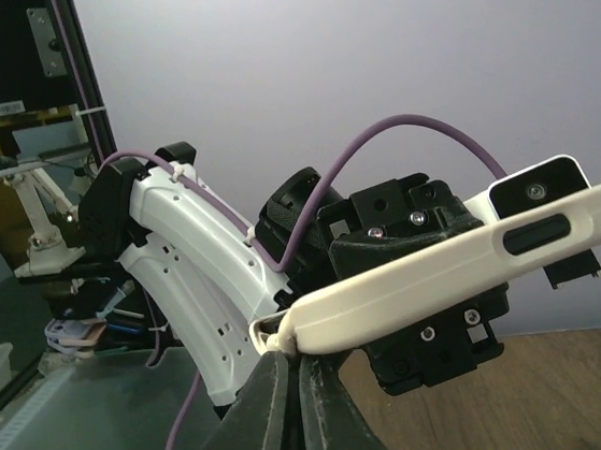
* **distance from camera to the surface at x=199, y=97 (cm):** 66.4
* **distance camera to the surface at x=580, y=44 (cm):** 59.3
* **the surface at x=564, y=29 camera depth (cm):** 58.8
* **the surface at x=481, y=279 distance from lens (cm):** 8.7
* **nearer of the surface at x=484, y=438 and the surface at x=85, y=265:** surface at x=484, y=438
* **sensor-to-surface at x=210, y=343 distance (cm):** 42.9
